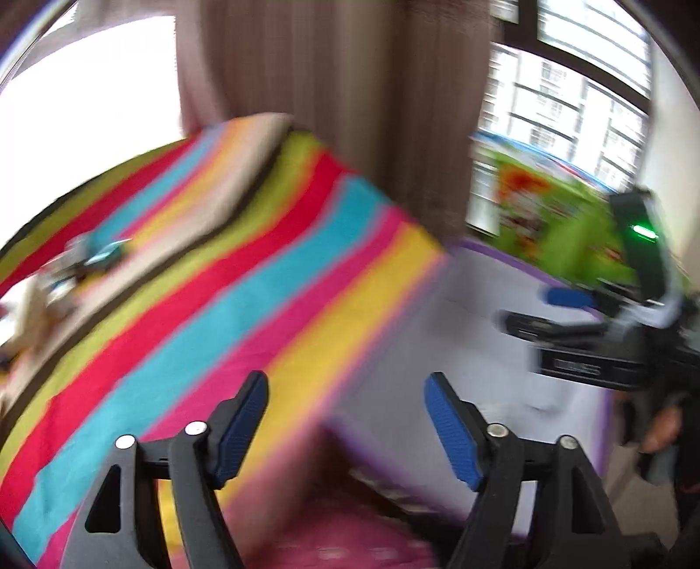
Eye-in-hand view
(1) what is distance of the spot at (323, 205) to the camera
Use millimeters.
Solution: Approximately 359 millimeters.
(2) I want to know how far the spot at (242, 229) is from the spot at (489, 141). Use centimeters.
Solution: Straight line: 65.6 centimeters.
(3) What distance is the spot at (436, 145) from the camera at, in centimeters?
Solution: I'd estimate 72.0 centimeters.
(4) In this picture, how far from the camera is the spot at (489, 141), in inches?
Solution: 22.2 inches from the camera.
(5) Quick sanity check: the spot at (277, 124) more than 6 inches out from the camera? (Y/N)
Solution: Y.
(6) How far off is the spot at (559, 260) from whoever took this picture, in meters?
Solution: Close to 0.444 meters.
